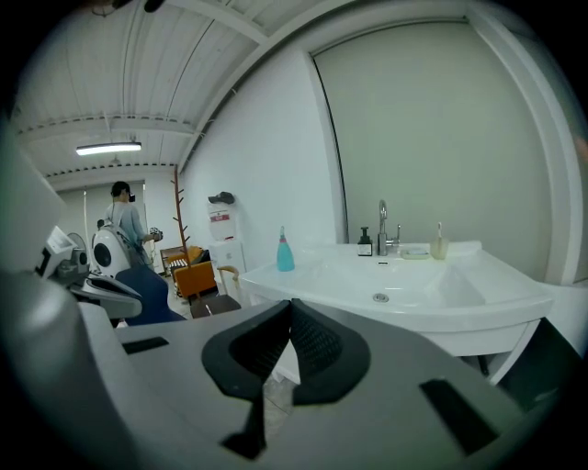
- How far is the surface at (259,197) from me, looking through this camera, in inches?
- Around 45.6 in.
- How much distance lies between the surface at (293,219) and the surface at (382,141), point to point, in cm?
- Around 77.1 cm.
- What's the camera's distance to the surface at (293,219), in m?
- Around 0.968 m.
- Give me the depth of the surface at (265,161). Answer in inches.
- Around 41.5 in.
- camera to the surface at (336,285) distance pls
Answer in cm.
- Around 62.0 cm.
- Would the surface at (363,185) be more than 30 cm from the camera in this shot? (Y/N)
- Y.
